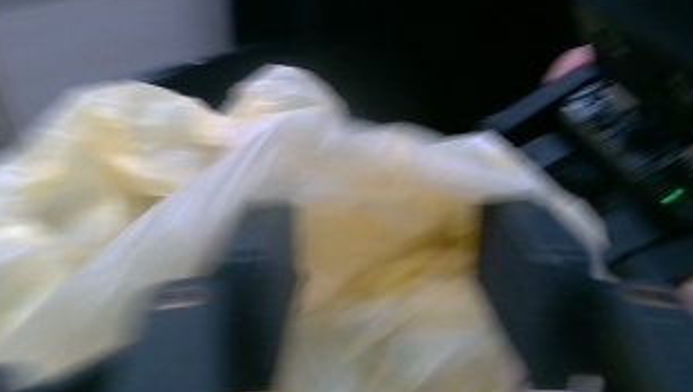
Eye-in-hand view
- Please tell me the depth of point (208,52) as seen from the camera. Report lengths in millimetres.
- 1768 millimetres
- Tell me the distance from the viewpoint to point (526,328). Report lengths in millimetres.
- 81 millimetres
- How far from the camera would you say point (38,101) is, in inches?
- 54.9 inches
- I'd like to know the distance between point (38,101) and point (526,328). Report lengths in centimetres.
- 163.8 centimetres
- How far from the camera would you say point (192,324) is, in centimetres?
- 6.4 centimetres
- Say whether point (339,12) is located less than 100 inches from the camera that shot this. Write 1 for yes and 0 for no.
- 1
